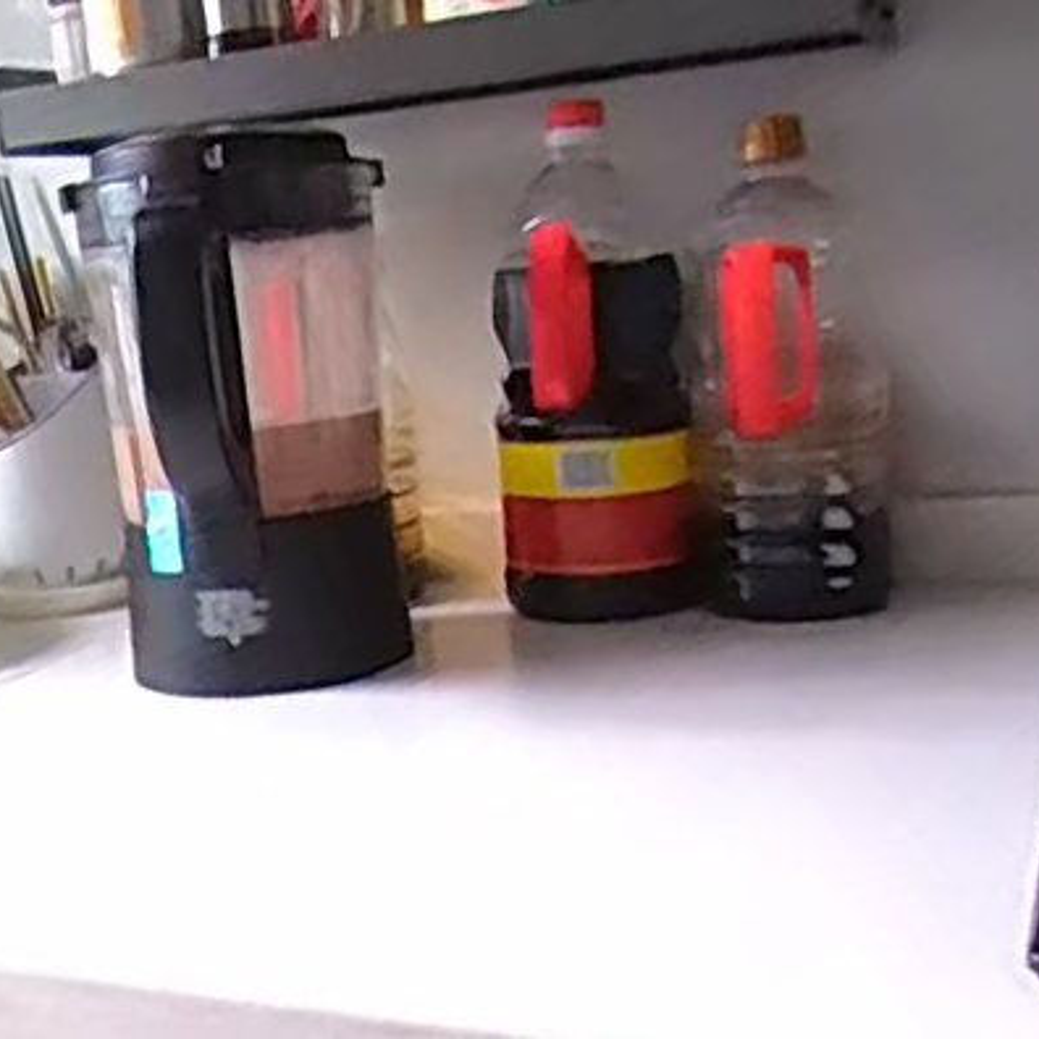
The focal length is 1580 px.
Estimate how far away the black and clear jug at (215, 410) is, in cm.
77.0
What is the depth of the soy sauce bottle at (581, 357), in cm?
87.0
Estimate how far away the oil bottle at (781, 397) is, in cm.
82.6
